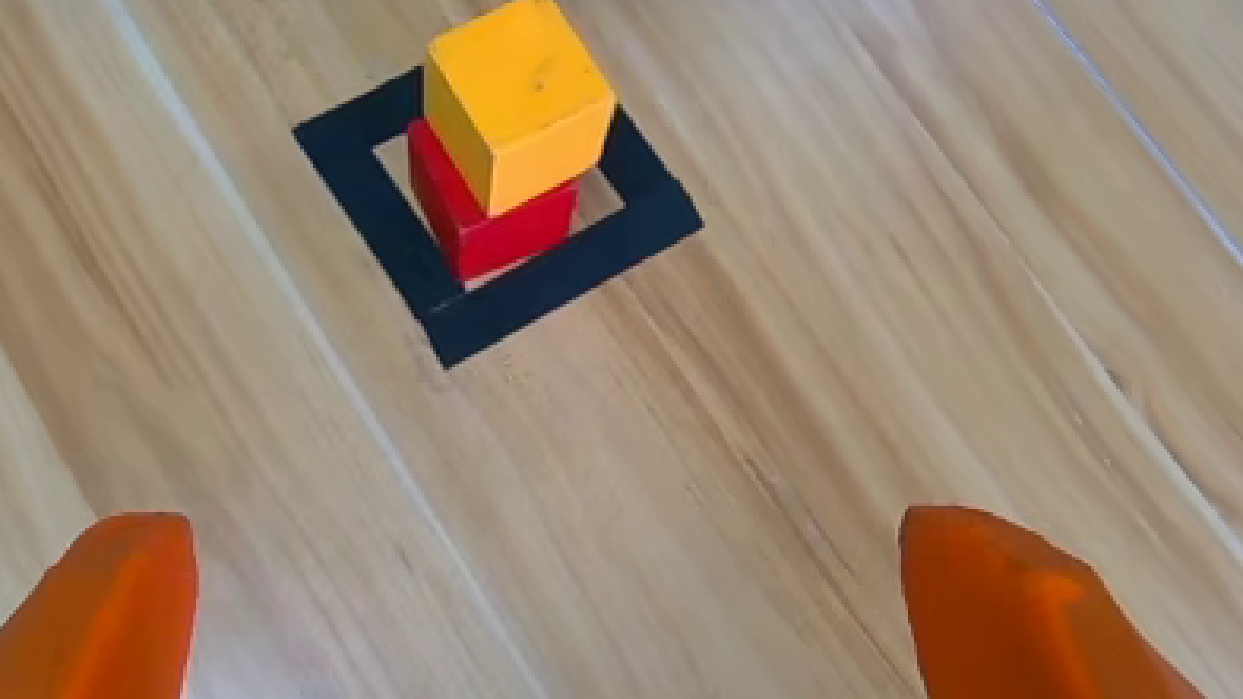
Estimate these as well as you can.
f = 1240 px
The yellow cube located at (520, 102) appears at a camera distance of 34.1 cm.
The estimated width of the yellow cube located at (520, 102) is 5.0 cm.
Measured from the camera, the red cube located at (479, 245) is 39.2 cm away.
